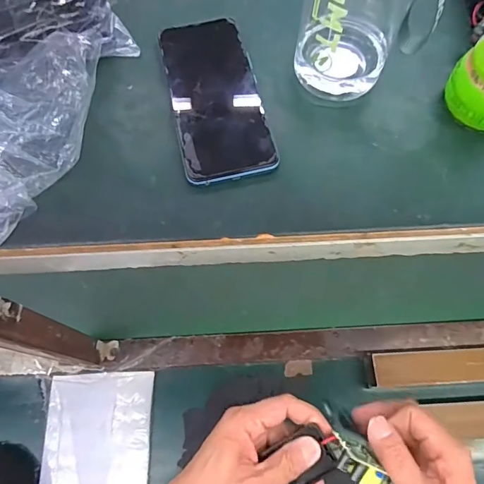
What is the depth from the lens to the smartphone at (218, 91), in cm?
34.8
